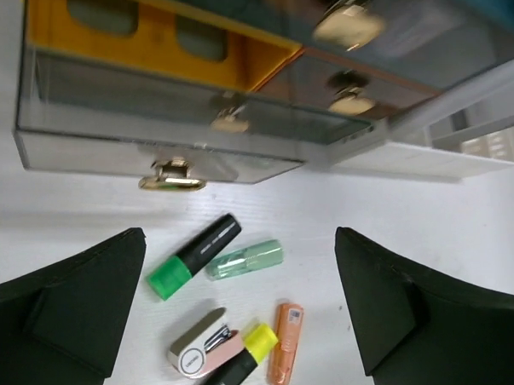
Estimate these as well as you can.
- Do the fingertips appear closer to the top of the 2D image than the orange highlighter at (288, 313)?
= yep
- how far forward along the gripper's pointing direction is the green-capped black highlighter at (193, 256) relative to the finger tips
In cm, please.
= 7
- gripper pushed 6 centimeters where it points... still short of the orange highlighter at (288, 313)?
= nope
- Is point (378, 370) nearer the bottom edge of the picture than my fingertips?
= yep
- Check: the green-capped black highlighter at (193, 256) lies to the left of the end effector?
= yep
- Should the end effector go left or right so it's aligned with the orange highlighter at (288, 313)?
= right
